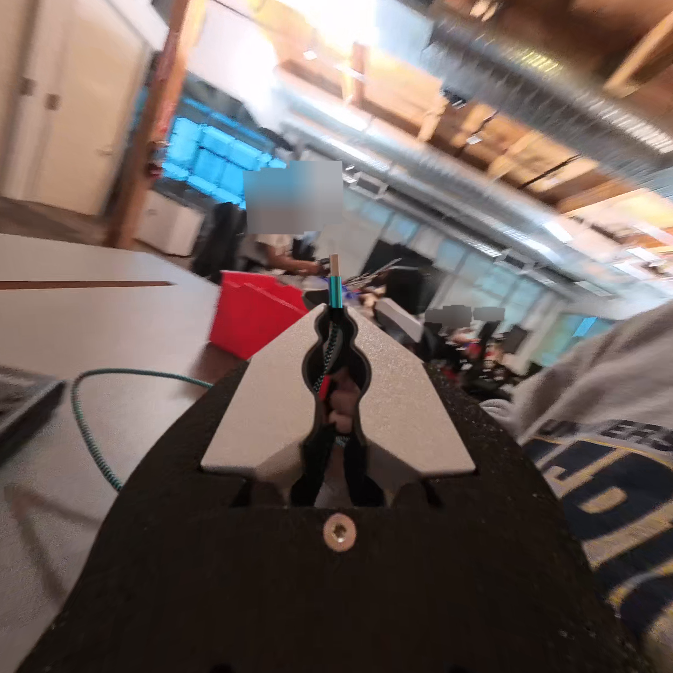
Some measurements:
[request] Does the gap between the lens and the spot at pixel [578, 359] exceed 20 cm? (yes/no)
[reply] Yes
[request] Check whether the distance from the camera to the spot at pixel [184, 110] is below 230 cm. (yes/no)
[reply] No
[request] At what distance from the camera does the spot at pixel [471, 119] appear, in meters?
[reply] 3.793 m
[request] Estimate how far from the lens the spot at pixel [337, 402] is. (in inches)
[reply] 9.5 in
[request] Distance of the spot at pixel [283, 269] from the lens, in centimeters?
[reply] 218.0 cm
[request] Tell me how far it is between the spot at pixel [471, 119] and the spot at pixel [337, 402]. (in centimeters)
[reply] 497.8 cm
